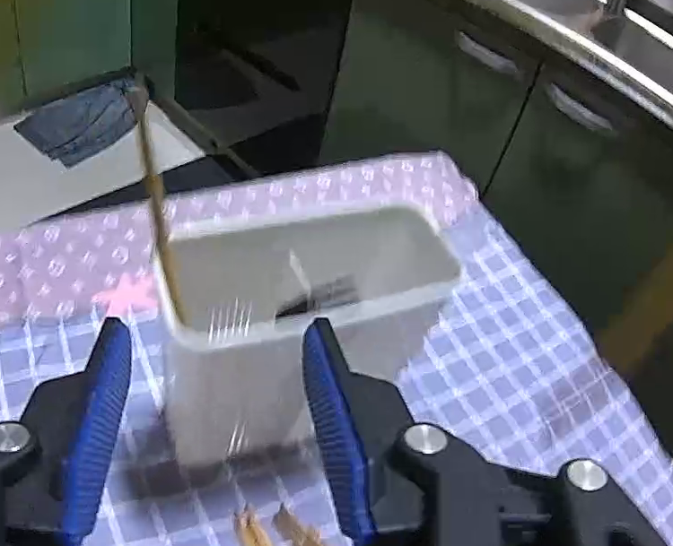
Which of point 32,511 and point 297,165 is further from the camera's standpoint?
point 297,165

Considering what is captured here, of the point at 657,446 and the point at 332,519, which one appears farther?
the point at 657,446

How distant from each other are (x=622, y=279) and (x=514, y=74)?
381mm

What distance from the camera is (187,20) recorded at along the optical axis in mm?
1395

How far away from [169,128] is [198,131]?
14.1cm

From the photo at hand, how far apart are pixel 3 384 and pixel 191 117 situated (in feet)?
4.689

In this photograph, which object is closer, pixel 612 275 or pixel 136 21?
pixel 612 275

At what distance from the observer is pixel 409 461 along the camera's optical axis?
0.082 metres

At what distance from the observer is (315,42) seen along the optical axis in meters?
1.109

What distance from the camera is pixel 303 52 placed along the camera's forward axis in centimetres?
114.7

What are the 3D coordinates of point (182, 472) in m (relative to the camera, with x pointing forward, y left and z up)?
(0.326, 0.092, -0.129)

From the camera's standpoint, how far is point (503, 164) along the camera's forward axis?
93.2 cm

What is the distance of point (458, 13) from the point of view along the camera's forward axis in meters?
0.842

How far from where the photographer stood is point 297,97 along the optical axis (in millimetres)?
1242

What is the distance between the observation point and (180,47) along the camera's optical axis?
4.836 ft

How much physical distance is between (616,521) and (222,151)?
1.609 m

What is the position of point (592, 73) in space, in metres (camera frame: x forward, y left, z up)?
(0.730, -0.399, 0.278)

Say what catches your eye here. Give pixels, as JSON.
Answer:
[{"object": "white holder", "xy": [302, 293]}, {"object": "chopstick", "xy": [155, 202]}]
